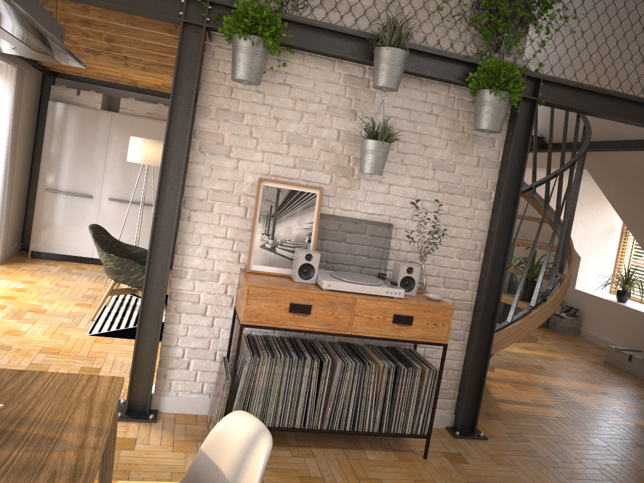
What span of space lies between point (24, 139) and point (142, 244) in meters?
1.92

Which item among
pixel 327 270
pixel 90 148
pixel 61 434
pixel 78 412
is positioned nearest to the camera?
pixel 61 434

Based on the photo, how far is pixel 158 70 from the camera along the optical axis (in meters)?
5.76

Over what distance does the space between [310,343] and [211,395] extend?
714mm

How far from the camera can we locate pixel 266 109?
11.3 ft

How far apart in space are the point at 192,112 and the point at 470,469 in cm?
271

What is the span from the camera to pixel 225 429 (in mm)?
1775

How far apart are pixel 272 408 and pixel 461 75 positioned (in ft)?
7.87

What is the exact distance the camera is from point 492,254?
3.78 meters

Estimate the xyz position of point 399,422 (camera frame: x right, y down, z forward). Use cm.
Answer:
(47, 124, 338)

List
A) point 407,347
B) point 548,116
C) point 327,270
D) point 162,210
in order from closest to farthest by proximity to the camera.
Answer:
1. point 162,210
2. point 327,270
3. point 407,347
4. point 548,116

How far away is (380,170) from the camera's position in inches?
134

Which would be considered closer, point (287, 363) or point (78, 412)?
point (78, 412)

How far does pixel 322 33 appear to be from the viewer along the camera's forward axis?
11.2ft

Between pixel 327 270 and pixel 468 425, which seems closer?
pixel 327 270

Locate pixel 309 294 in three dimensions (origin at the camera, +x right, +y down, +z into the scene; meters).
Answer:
(-0.07, 0.43, 3.14)

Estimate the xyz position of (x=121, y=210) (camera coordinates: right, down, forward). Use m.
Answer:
(-2.62, -0.09, 7.25)

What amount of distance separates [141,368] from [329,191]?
1.59 m

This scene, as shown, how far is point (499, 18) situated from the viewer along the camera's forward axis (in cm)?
367

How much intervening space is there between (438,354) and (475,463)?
0.72m

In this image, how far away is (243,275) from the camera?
3.26 metres

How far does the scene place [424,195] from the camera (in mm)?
3731

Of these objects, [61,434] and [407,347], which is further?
[407,347]
